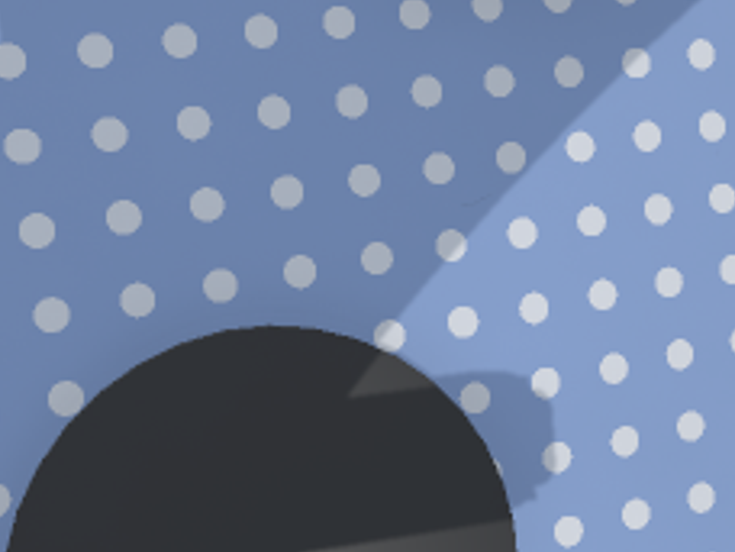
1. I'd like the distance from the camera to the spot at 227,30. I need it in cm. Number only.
22.6
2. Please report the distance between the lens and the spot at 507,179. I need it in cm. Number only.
24.1
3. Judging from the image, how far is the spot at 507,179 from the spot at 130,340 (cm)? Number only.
8.4
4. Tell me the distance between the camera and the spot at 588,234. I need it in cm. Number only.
24.6
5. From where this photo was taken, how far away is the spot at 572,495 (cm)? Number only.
24.7
